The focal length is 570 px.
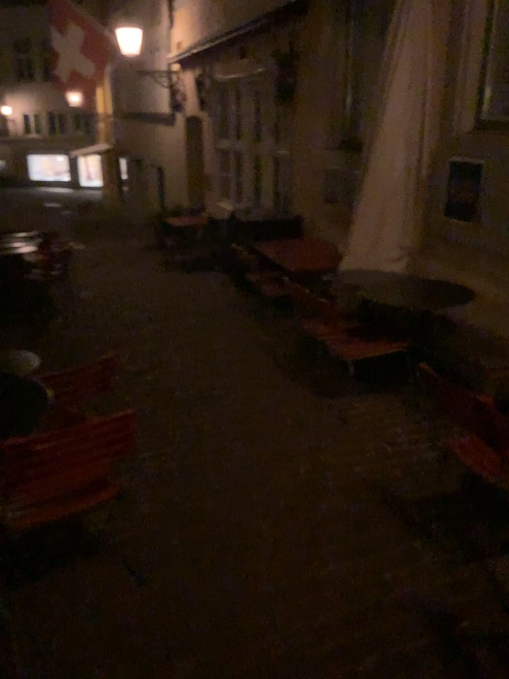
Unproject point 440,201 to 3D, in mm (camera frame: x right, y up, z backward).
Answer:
(1438, 1005, -4406)

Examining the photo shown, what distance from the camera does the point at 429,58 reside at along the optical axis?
4.12 m

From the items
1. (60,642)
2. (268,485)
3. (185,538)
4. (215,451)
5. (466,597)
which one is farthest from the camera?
(215,451)

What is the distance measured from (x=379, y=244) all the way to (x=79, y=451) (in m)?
3.17

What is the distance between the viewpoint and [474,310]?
12.7 ft

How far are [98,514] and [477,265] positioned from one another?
2.99 metres

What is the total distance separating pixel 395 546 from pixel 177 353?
9.71ft

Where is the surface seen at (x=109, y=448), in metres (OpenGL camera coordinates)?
(-0.49, -0.40, -1.95)

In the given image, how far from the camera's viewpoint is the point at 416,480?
2.81m

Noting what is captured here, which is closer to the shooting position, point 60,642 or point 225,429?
point 60,642

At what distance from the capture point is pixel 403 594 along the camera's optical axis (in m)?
2.06

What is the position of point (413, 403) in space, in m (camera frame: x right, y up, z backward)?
(1.03, -0.46, -3.67)

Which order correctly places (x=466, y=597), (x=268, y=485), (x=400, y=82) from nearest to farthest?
(x=466, y=597), (x=268, y=485), (x=400, y=82)

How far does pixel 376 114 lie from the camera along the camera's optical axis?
168 inches

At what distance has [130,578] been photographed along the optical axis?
221 centimetres

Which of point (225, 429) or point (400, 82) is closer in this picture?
point (225, 429)

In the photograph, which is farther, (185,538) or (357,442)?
(357,442)

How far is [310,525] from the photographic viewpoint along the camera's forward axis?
8.24ft

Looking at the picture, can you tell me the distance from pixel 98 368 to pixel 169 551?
2.70 ft

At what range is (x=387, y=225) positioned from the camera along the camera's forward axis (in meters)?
4.39

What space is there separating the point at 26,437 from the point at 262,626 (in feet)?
3.38

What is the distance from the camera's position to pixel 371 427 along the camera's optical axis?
11.2ft

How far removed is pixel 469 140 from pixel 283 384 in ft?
6.85
